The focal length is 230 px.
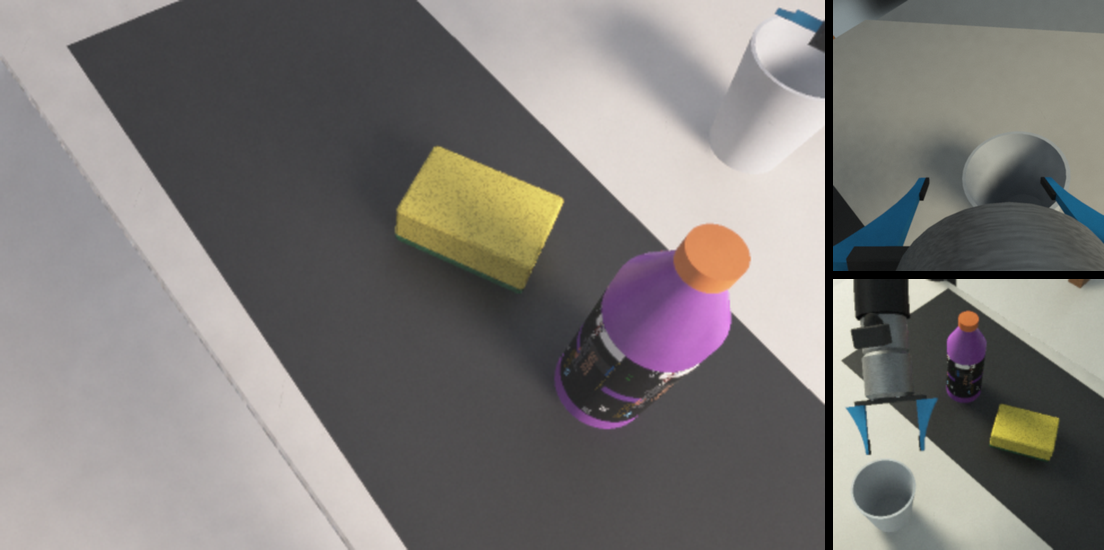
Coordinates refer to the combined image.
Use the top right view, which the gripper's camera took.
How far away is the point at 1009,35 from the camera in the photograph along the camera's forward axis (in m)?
0.551

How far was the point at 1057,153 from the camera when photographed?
0.615ft

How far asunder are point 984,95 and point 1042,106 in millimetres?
110

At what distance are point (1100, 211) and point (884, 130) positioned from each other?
1.212 feet

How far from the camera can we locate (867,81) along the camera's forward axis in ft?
1.940

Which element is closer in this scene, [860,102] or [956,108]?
[956,108]

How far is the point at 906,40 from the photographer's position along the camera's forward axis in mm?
709

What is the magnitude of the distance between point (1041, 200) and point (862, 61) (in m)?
0.670

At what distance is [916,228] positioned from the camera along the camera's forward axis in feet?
0.927

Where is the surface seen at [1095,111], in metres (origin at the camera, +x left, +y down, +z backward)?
(-0.185, -0.035, -0.327)

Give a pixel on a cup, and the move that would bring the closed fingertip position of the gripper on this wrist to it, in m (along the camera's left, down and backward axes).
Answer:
(1014, 170), offset (-0.040, 0.011, -0.107)

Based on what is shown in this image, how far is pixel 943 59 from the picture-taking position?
0.559 m

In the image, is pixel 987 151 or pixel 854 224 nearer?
pixel 987 151

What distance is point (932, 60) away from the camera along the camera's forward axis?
57.0 centimetres

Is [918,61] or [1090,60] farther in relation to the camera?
[918,61]

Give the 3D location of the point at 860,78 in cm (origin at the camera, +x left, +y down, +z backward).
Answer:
(29.4, -15.5, -61.5)

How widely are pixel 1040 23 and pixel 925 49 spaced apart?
7.805ft

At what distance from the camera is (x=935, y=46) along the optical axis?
2.044 feet
